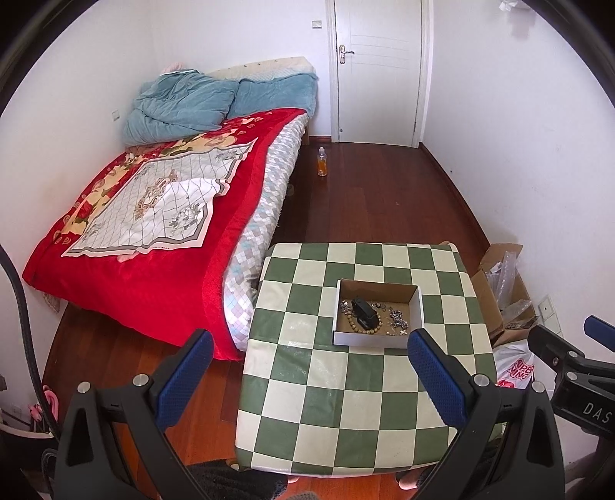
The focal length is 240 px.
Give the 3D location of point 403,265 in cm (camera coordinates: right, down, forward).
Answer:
(25.6, 1.2, 60.4)

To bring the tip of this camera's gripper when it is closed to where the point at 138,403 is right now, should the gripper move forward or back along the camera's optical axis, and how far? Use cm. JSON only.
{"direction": "back", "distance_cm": 8.0}

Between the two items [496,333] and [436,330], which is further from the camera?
[496,333]

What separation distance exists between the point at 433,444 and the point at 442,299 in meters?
0.352

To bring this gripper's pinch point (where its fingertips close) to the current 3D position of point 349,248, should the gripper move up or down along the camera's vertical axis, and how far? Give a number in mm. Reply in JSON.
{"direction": "up", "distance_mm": 70}

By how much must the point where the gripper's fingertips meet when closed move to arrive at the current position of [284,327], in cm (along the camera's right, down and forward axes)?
(-5.5, 11.4, 38.0)

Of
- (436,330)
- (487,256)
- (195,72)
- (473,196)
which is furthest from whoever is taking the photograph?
(195,72)

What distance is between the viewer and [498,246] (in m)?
0.799

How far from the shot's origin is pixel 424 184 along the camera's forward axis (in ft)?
5.531

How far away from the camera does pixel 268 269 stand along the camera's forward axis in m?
0.622

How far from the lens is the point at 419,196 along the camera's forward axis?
1.570 m

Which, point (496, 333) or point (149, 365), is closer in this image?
point (496, 333)

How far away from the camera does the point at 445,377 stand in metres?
0.067

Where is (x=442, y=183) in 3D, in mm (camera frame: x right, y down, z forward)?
(1128, -653, 1690)

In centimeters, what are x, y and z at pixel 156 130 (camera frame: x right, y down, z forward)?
(-121.4, -103.6, 136.5)

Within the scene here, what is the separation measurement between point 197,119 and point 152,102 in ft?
1.823

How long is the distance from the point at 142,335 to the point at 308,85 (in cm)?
217.4

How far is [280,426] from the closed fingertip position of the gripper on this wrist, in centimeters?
37.2

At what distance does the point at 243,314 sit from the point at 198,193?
542 millimetres

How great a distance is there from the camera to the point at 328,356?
46.1 cm

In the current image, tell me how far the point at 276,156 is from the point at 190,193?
44.3cm

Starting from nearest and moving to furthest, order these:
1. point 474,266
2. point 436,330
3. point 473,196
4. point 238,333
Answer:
point 436,330 < point 238,333 < point 474,266 < point 473,196

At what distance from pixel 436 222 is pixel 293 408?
141.8cm

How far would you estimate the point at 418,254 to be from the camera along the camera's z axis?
0.624 m

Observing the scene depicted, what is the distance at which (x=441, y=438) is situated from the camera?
31.3cm

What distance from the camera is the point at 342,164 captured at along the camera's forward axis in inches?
75.05

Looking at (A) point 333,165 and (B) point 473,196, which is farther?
(A) point 333,165
